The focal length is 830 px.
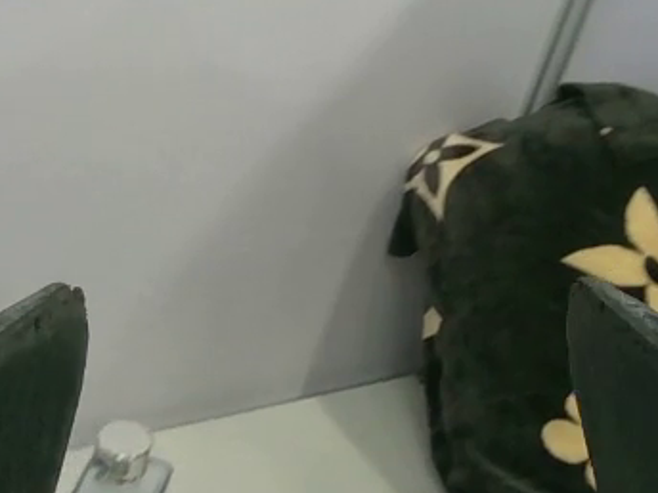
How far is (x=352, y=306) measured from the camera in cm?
109.2

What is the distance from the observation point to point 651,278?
0.831 m

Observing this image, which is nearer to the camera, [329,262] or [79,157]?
[79,157]

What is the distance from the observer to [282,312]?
1.021 m

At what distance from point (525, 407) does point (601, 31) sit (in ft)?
1.548

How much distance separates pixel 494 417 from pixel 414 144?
335mm

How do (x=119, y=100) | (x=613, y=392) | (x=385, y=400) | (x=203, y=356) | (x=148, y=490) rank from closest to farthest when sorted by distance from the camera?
1. (x=613, y=392)
2. (x=148, y=490)
3. (x=119, y=100)
4. (x=203, y=356)
5. (x=385, y=400)

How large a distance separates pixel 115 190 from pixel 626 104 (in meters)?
0.547

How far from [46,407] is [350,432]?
3.164 feet

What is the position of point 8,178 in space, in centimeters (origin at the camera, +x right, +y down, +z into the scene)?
(-28.3, -6.1, 72.9)

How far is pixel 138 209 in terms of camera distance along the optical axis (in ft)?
2.701

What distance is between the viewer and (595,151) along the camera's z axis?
0.862 m

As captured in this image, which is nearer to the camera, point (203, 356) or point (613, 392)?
point (613, 392)

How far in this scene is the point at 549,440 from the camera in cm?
82.9

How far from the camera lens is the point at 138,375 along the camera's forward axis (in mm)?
937

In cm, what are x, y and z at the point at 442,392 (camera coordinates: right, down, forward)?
(13.1, 16.8, 96.9)

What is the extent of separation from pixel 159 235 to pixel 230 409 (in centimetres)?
29.6

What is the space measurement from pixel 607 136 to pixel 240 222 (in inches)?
15.88

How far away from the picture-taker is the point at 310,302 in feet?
3.404

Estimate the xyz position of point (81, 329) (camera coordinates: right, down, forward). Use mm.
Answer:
(-44, 14, 147)

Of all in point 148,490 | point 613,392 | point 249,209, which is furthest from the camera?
point 249,209

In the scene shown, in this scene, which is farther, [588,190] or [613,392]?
[588,190]

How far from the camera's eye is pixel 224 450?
3.211ft
